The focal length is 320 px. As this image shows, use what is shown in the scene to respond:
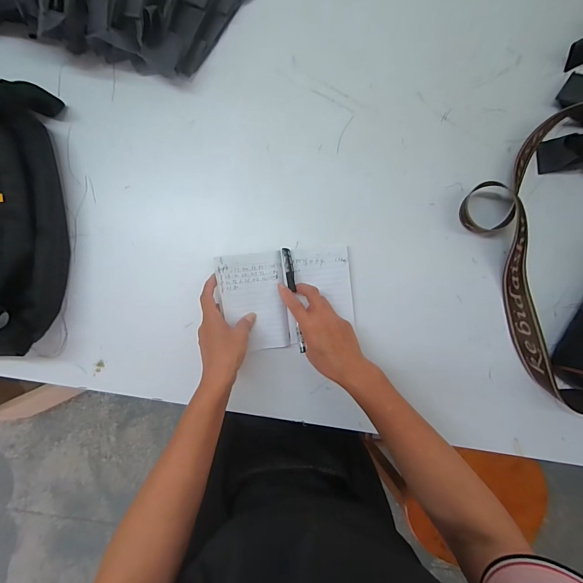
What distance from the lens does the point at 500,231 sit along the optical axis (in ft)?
1.562

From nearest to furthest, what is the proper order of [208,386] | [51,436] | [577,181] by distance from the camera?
1. [208,386]
2. [577,181]
3. [51,436]

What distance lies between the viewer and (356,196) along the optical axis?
47.8cm

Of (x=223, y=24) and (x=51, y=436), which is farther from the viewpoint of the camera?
(x=51, y=436)

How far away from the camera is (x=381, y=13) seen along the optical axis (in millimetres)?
473

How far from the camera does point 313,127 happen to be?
1.553ft

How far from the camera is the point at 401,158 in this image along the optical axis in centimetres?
47.7

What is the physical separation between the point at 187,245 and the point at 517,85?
1.797 ft

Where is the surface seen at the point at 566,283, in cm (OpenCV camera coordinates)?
(41.6, -1.2, 48.9)

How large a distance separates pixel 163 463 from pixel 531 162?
2.067 feet

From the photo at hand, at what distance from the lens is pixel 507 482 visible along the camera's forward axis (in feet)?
2.091

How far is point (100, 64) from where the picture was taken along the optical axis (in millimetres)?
466

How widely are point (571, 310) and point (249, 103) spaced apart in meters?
0.562

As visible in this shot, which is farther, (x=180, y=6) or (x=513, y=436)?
(x=513, y=436)

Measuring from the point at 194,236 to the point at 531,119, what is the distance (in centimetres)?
52.2

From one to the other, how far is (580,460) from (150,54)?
2.771 ft

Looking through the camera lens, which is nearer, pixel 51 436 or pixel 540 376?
pixel 540 376

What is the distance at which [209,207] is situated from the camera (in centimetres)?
48.6

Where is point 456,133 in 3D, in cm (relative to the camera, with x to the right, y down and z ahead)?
(24.6, -23.6, 48.2)

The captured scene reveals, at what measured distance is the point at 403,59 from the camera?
0.476m

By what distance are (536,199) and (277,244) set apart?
0.399 meters

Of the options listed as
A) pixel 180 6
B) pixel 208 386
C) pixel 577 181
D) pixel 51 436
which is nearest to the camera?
pixel 208 386

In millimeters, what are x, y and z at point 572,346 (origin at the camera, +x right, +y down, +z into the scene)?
(393, 76, 453)
